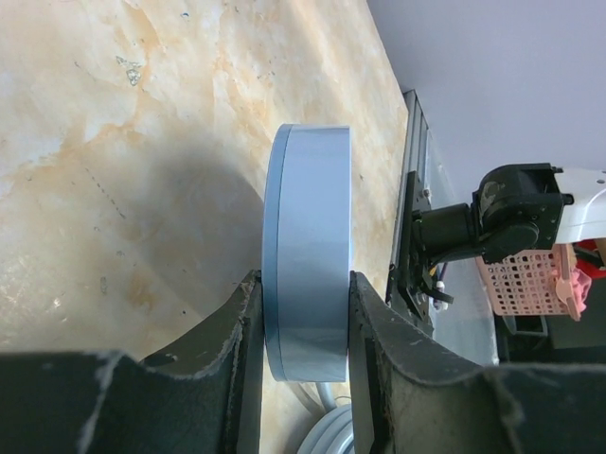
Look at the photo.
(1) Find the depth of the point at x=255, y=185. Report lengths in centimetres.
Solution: 22.7 centimeters.
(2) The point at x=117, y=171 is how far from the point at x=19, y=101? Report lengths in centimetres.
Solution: 3.7 centimeters.
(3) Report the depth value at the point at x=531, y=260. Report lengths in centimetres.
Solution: 83.0 centimeters.
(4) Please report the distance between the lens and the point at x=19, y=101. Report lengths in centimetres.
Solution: 12.5 centimeters.
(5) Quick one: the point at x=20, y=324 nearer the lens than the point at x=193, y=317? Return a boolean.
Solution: True
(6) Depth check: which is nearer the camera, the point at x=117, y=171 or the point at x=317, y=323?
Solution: The point at x=317, y=323.
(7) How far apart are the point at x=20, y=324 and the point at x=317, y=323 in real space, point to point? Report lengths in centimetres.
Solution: 8.5 centimeters.
